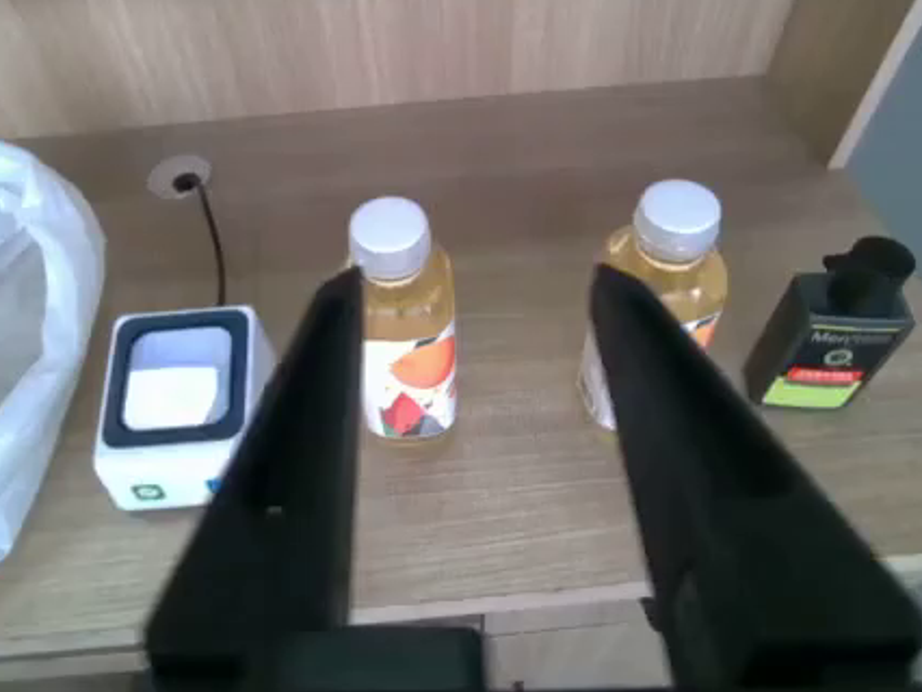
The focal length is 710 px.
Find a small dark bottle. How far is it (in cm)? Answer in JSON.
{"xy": [840, 321], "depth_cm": 40.5}
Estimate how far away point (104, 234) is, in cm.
59.2
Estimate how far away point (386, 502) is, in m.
0.45
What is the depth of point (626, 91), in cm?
69.1
